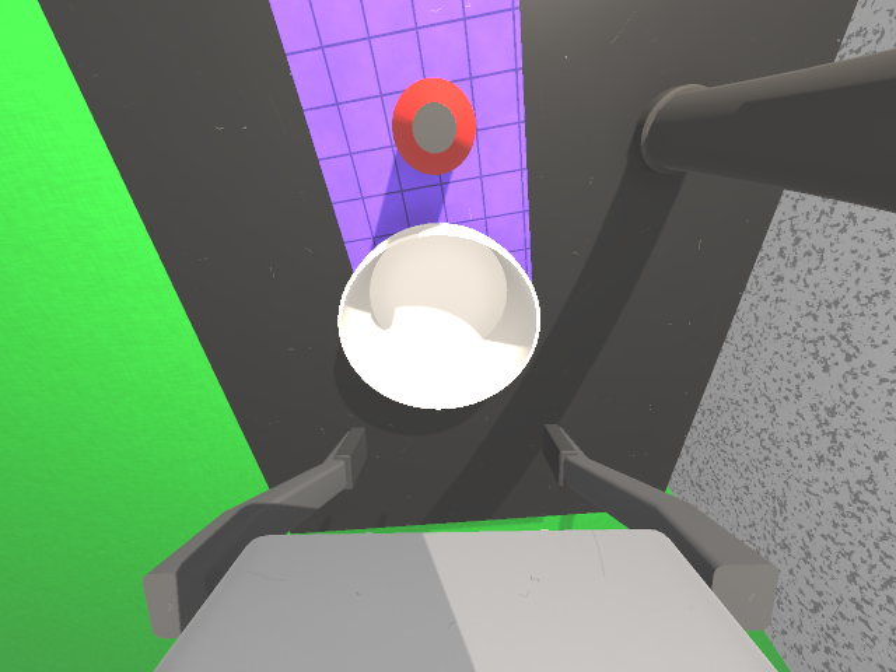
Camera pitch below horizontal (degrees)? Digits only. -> 60
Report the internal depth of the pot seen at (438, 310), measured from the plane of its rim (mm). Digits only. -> 105
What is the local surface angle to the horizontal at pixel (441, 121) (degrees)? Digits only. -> 0
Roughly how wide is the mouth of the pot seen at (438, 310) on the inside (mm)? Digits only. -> 232
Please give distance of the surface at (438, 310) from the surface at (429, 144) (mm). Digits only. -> 295
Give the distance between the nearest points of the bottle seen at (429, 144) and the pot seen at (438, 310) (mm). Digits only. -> 56
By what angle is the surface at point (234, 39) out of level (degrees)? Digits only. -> 0
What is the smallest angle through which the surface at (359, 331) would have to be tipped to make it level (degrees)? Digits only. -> 81
